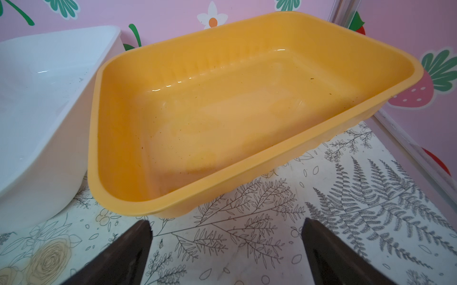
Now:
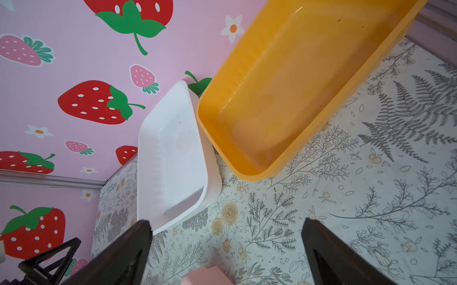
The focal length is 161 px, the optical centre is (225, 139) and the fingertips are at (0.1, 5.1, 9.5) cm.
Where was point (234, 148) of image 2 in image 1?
[133, 147]
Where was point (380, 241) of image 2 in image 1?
out of view
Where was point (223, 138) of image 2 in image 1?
[122, 125]
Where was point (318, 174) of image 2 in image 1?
[239, 242]
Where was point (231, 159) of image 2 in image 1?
[106, 159]
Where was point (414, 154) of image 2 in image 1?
[366, 259]
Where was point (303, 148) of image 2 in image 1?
[233, 192]
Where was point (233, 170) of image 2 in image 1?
[94, 179]
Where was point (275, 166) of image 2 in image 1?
[174, 199]
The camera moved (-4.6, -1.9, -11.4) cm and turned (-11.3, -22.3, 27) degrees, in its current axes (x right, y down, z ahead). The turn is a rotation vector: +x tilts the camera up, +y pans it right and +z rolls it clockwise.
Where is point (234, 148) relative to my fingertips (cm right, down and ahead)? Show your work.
Match in image 1: (133, 147)
Lens distortion: small
Without the rotation = (133, 147) rotated by (11.3, 22.3, -27) degrees = (207, 139)
Shift in x = 207 - 234 = -27 px
Pixels from centre = 207 - 225 = -18 px
Depth = (focal length · move right - pixels from centre · move ahead) / shift = (161 · (-4.6) - (-18) · (-11.4)) / (-27) = (-740.6 - 205.2) / (-27) = -945.8 / (-27) = 35.0 cm
Right of the camera ≈ 2.0 cm
Down from the camera ≈ 1.8 cm
Offset = (right, down, depth) - fingertips = (2.0, 1.8, 35.0) - (0.1, 5.1, 9.5) = (1.9, -3.3, 25.5) cm
Between the fingers? no
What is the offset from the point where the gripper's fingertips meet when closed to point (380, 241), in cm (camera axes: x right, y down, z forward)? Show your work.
Match in image 1: out of view, so can't triangulate
Depth by eye ≈ 19.4 cm
Right of the camera ≈ 18.8 cm
Down from the camera ≈ 11.6 cm
Offset = (right, down, depth) - fingertips = (18.8, 11.6, 19.4) - (0.1, 5.1, 9.5) = (18.7, 6.5, 9.9) cm
Between the fingers? no
